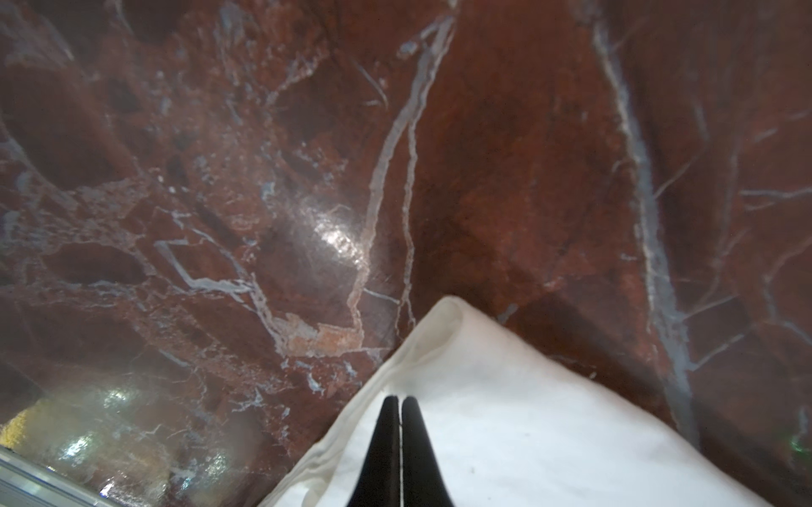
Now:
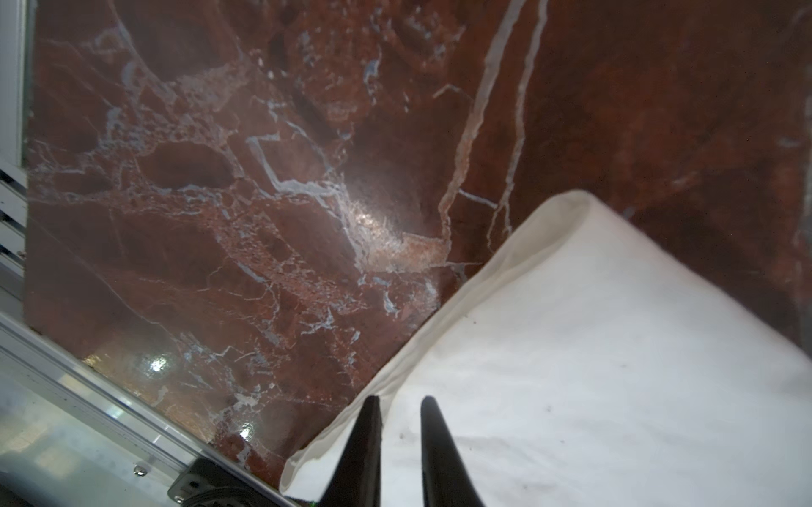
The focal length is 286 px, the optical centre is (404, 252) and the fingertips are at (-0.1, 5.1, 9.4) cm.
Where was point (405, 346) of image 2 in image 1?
[334, 423]
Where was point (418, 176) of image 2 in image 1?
[324, 277]
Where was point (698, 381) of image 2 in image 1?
[589, 443]
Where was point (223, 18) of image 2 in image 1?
[118, 141]
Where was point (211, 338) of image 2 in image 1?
[139, 417]
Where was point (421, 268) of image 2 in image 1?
[339, 352]
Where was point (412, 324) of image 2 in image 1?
[339, 400]
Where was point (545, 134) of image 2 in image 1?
[432, 245]
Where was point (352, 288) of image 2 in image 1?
[276, 370]
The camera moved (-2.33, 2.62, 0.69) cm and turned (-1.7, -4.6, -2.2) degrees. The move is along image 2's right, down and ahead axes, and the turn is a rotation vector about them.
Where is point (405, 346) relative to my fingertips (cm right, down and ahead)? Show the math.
Match in image 1: (334, 423)
Lens distortion: small, but non-square pixels can throw off triangulation
Depth by eye ≈ 12.1 cm
Right of the camera ≈ 0.1 cm
Down from the camera ≈ 3.7 cm
From the fingertips = (right, down, depth) − fingertips = (0.1, 3.7, 12.1) − (-0.1, 5.1, 9.4) = (0.2, -1.4, 2.7) cm
Is that point where the fingertips would close? no
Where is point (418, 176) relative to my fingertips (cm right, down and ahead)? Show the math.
Match in image 1: (324, 277)
Lens distortion: small
With the camera's turn undone = (324, 277) rotated by (1.7, 4.6, 2.2) degrees = (348, 265)
Shift in y = 265 − 176 = 89 px
Pixels from centre = 265 − 252 = 13 px
Depth = (focal length × move down − pixels from centre × move ahead) ÷ shift = (286 × 2.62 − 13 × 0.69) ÷ 89 = (749.32 − 8.97) ÷ 89 = 740.35 ÷ 89 = 8.3 cm
Right of the camera = (x − centre x) × depth ÷ focal length = (418 − 404) × 8.3 ÷ 286 = 0.4 cm
Down from the camera = (y − centre y) × depth ÷ focal length = (176 − 252) × 8.3 ÷ 286 = -2.2 cm
From the fingertips = (right, down, depth) − fingertips = (0.4, -2.2, 8.3) − (-0.1, 5.1, 9.4) = (0.5, -7.3, -1.1) cm
Is that point where the fingertips would close? no
